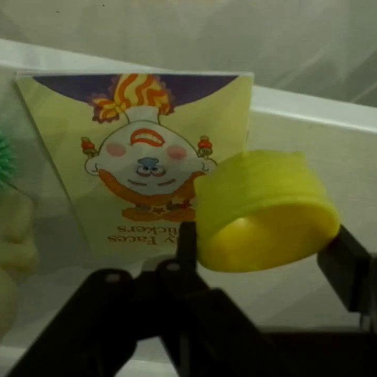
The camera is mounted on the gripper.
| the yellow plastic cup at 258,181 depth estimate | 134mm. |
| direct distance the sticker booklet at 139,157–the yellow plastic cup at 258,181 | 84mm. |
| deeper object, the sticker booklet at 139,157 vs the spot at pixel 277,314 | The spot at pixel 277,314. |
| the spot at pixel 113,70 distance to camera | 164mm. |
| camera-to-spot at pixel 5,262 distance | 206mm. |
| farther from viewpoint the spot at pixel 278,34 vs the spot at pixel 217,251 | The spot at pixel 278,34. |
